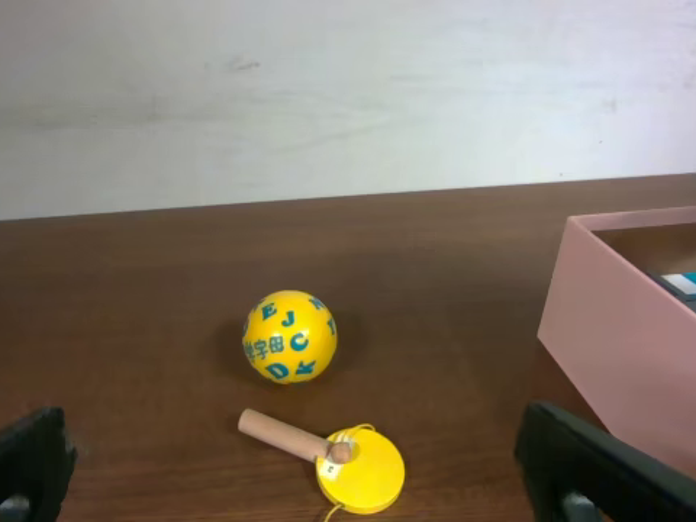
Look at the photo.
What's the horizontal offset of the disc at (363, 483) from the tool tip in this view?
1.4 in right
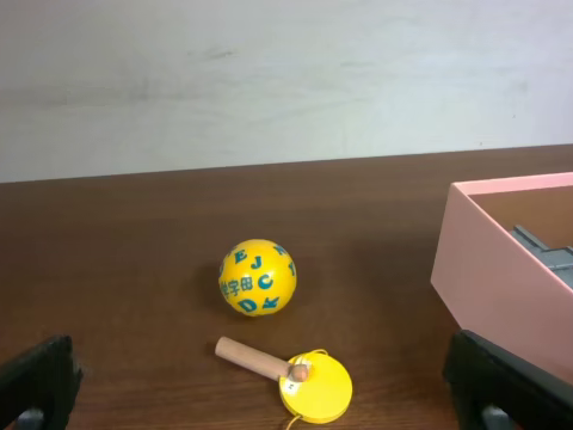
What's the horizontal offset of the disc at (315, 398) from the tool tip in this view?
1.3 in right
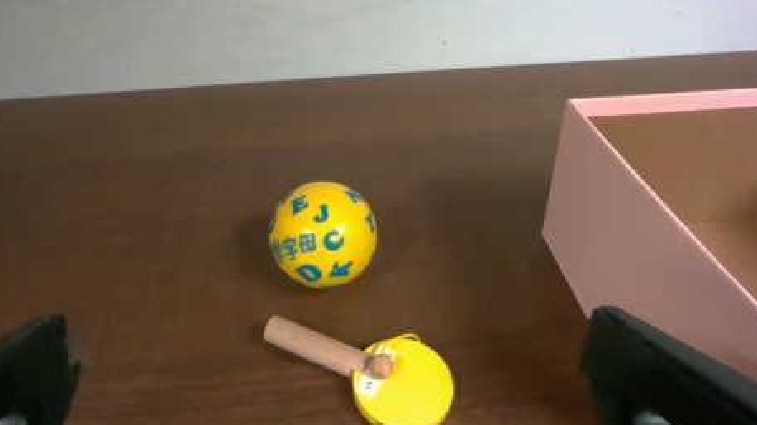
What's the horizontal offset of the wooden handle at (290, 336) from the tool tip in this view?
0.9 in left
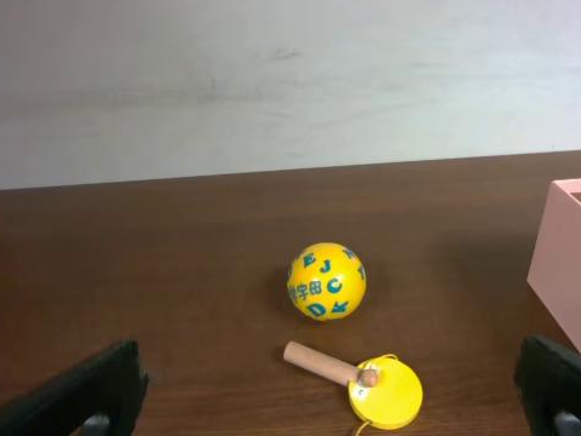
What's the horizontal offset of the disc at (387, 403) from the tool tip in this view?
1.4 in right
